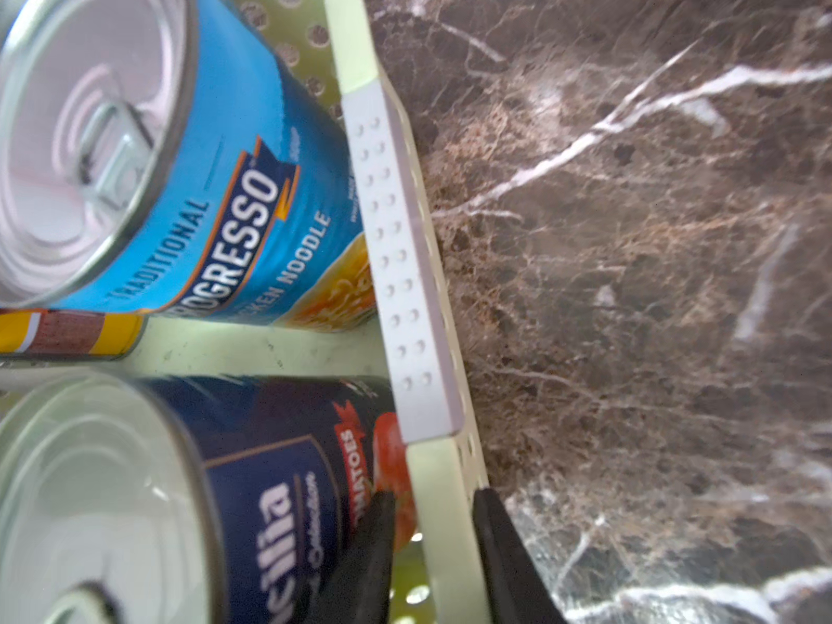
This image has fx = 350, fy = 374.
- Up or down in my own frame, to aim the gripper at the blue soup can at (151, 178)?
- up
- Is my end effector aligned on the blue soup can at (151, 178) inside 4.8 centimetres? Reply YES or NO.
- NO
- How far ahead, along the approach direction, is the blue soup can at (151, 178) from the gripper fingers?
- 0.6 centimetres
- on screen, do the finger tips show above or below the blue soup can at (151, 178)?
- below
